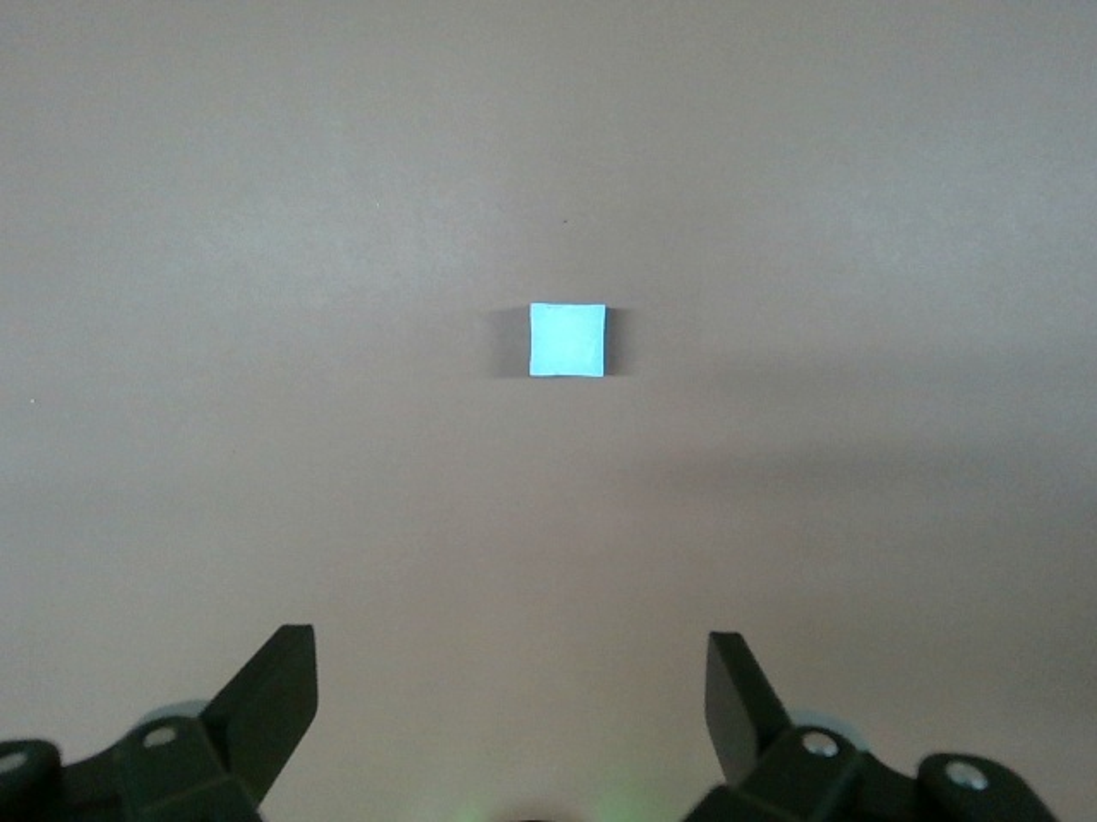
1. Is the blue block more than 0.03 m wide, edge to edge?
yes
